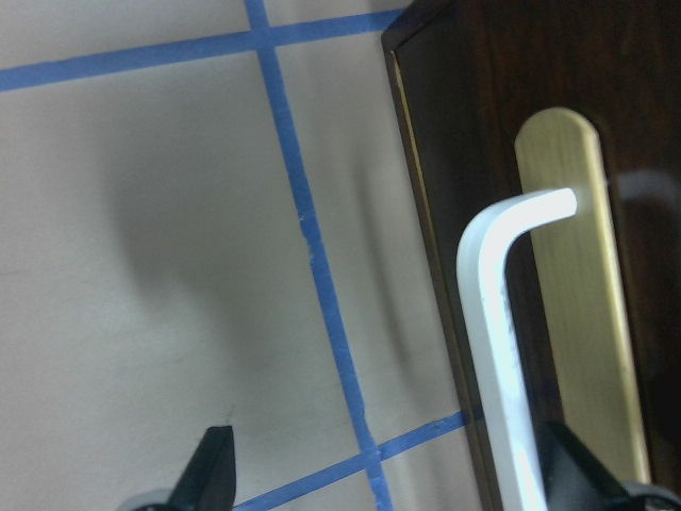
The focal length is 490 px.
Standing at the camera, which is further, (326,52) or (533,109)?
(326,52)

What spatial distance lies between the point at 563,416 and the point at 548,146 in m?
0.099

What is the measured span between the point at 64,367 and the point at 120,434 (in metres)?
0.044

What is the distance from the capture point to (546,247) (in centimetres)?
17.0

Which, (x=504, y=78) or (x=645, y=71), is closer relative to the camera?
(x=645, y=71)

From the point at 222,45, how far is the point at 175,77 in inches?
1.15

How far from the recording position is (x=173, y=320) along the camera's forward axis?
0.253 metres

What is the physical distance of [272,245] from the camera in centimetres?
26.4

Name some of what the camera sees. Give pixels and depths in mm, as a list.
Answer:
- white bent handle (488, 318): 146 mm
- brass plate (580, 318): 162 mm

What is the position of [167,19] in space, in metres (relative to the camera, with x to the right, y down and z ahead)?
(-0.086, -0.117, 0.242)

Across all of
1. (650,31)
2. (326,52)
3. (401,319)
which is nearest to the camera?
(650,31)

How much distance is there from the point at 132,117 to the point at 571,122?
7.75 inches

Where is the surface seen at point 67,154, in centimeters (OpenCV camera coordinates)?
(-13.1, -4.9, 23.4)

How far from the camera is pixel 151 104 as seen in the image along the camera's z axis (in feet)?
0.796

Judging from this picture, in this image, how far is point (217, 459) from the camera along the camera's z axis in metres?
0.127

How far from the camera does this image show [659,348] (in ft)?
0.470

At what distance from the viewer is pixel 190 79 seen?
0.247m

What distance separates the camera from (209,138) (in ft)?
0.825
